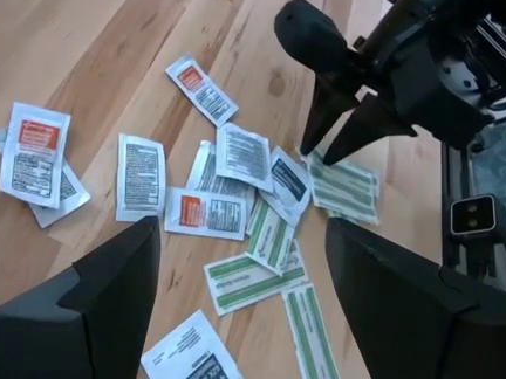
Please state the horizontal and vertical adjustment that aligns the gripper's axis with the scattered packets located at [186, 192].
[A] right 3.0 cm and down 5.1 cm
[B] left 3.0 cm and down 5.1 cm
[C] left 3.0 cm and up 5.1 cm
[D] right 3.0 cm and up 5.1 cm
B
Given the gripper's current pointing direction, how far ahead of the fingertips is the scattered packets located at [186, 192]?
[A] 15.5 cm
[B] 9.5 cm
A
